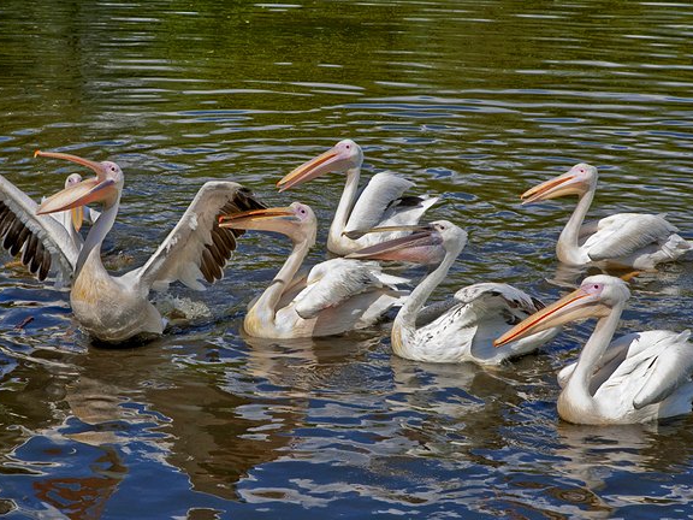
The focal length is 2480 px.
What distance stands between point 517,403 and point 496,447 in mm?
1162

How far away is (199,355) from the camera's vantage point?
13322 millimetres

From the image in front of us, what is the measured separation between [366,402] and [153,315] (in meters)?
2.51

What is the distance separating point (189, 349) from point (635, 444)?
334 cm

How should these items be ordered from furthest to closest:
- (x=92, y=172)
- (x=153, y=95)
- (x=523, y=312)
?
(x=153, y=95)
(x=92, y=172)
(x=523, y=312)

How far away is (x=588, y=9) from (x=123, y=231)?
21.7 meters

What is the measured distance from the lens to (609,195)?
62.1 ft

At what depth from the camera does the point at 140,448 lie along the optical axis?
35.5ft

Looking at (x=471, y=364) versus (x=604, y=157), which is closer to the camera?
(x=471, y=364)

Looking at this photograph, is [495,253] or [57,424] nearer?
[57,424]

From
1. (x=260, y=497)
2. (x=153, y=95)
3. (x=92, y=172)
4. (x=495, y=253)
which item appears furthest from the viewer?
(x=153, y=95)

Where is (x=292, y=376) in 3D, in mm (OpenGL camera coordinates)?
(-275, -596, -12701)

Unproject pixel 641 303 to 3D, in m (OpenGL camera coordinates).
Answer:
(1.74, -0.26, -14.64)

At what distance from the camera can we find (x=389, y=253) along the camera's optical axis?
1386cm

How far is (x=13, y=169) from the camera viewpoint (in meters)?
19.7

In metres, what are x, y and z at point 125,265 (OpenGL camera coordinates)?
(-1.46, -0.04, -16.40)

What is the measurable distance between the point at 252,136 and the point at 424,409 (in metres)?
10.7

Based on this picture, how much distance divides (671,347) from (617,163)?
915cm

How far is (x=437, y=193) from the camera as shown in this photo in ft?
61.4

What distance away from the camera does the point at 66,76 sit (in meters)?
26.9

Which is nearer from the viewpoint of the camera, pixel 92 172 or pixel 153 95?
pixel 92 172

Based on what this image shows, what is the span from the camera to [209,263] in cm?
1476

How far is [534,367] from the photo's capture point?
12985 millimetres
